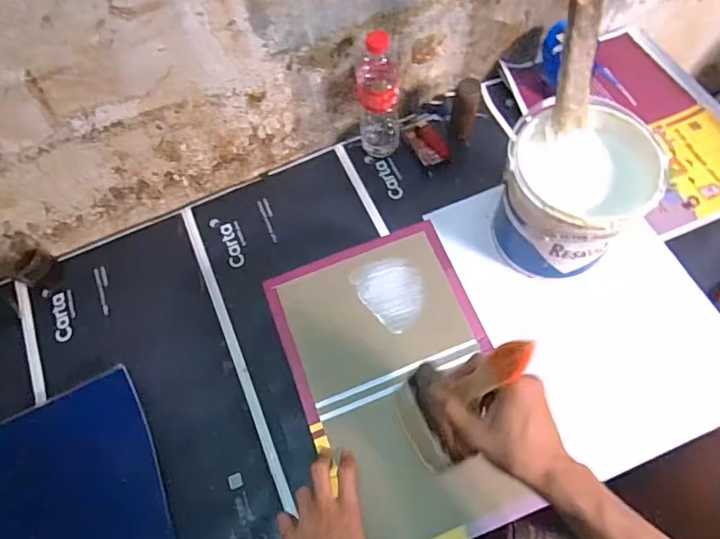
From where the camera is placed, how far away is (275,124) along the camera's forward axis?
833mm

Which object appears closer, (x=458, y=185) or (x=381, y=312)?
(x=381, y=312)

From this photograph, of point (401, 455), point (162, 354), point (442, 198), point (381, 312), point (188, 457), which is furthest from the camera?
point (442, 198)

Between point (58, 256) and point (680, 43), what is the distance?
4.351 feet

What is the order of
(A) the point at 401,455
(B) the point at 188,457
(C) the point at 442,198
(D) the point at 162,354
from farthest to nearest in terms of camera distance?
(C) the point at 442,198 → (D) the point at 162,354 → (B) the point at 188,457 → (A) the point at 401,455

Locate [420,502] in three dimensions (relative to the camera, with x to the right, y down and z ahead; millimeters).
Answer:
(64, 245, 529)

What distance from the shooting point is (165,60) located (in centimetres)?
66.0

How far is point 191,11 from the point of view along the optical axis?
2.025 ft

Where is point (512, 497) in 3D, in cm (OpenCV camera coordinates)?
(15.4, 23.0, 50.7)

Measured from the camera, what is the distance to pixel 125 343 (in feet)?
2.574

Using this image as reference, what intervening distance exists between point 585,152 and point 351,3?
37.9 cm

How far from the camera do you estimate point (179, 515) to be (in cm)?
65.5

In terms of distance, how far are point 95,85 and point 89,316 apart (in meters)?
0.364

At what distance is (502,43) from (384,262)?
0.513 metres

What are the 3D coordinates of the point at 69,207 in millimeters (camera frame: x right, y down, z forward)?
(-458, -98, 793)

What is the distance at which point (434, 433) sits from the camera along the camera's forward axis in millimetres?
502

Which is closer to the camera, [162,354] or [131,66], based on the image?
[131,66]

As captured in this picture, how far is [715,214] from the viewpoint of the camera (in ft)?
2.577

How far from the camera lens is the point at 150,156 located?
0.784m

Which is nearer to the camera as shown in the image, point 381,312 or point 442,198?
point 381,312

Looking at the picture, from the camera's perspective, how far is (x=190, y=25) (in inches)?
24.95

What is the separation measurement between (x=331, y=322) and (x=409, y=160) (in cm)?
37.5

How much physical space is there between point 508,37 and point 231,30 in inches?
19.55
